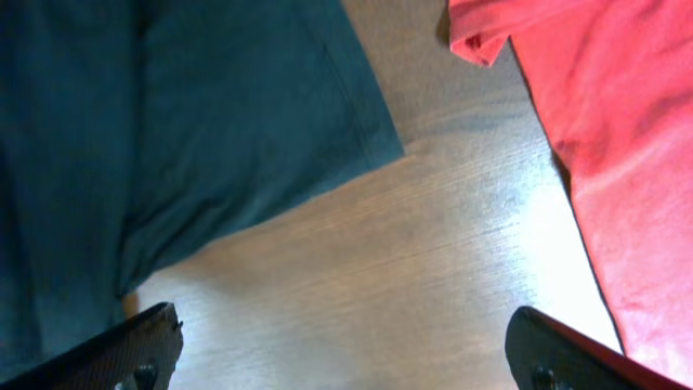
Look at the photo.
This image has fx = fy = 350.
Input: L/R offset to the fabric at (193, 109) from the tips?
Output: 10.7 cm to the left.
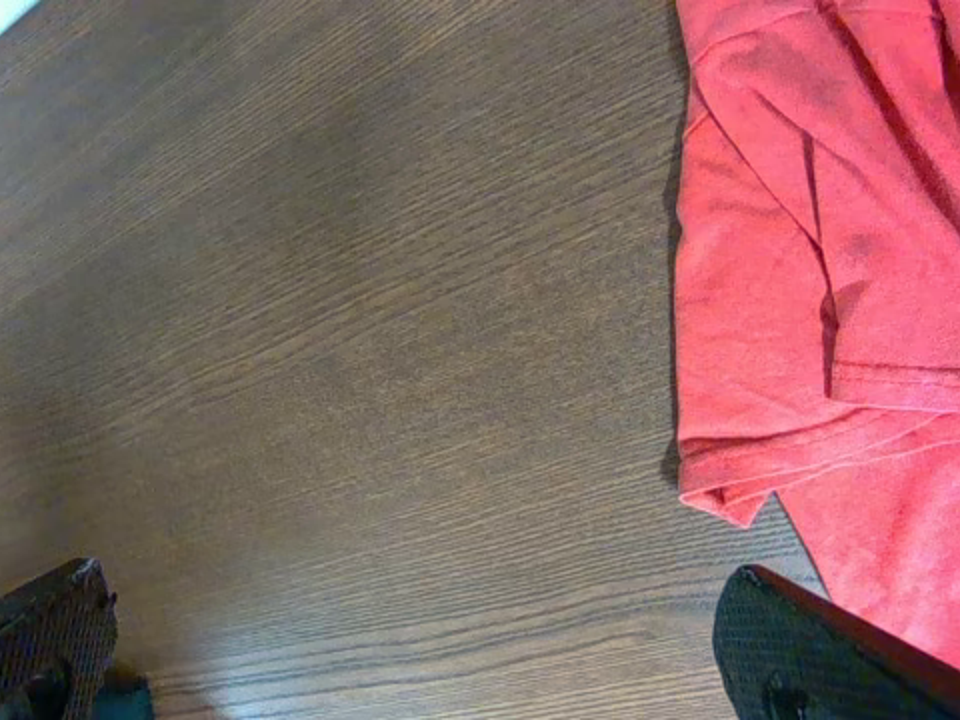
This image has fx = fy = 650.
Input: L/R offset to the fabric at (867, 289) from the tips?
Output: 16.0 cm to the right.
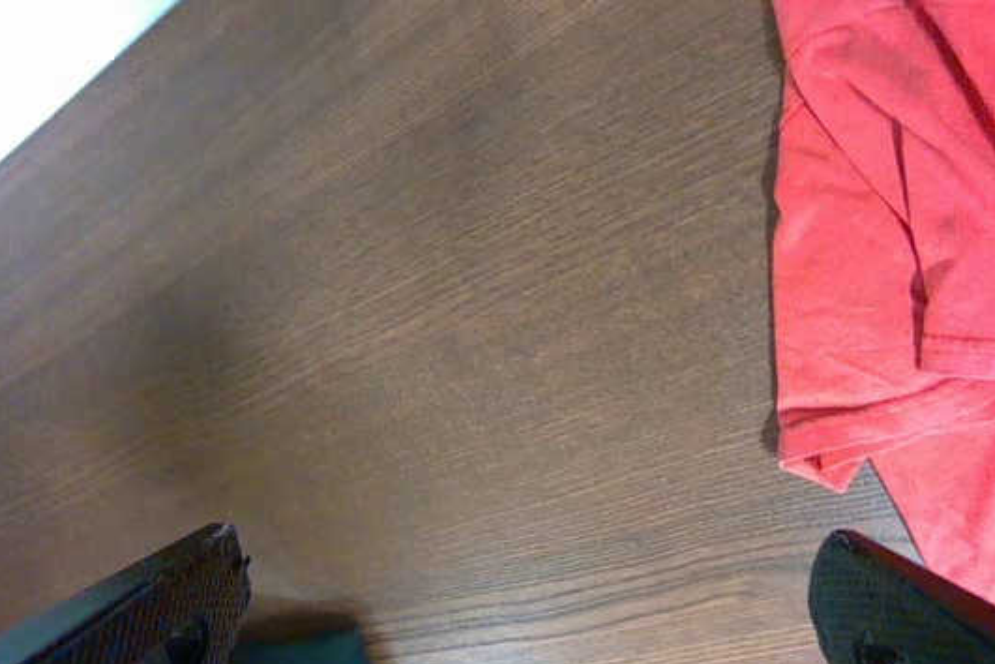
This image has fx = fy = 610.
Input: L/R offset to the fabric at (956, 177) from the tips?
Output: 16.0 cm to the right.
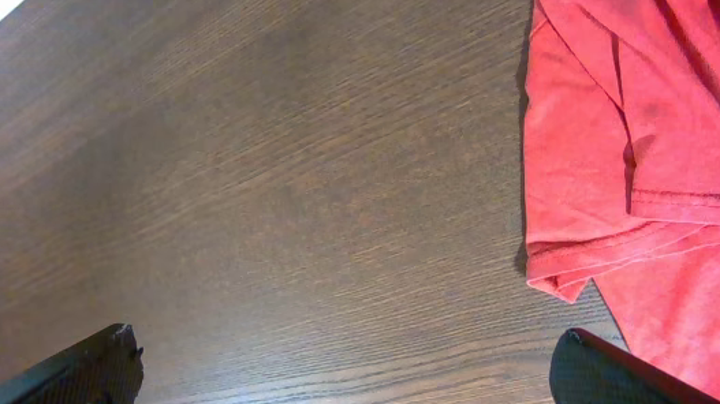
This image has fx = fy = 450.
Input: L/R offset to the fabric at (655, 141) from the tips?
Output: 16.0 cm to the right.
